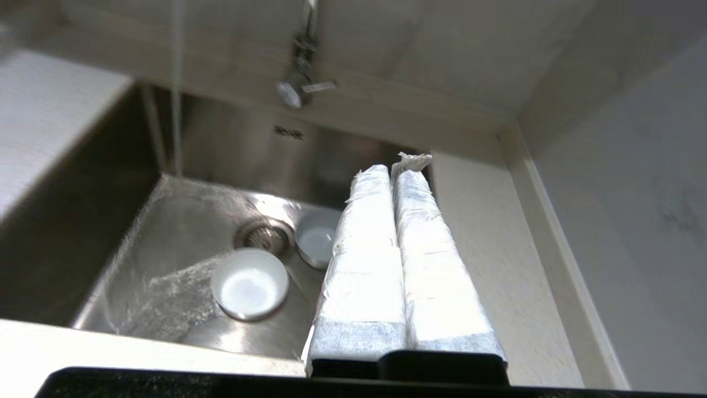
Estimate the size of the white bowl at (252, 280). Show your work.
Actual size ≈ 12.3 cm
Edge pixels: (219, 304), (280, 261)
Apparent size = √((280 - 219)² + (304 - 261)²) = 75 px
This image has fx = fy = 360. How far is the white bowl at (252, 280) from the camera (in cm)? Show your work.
Depth = focal length × actual size / apparent size = 360 × 12.3 / 75 = 59.0 cm
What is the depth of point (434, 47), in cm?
60.5
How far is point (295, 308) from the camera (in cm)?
62.7
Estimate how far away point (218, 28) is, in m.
0.605
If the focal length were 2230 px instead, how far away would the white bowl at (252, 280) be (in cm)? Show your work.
Depth = focal length × actual size / apparent size = 2230 × 12.3 / 75 = 365.7 cm
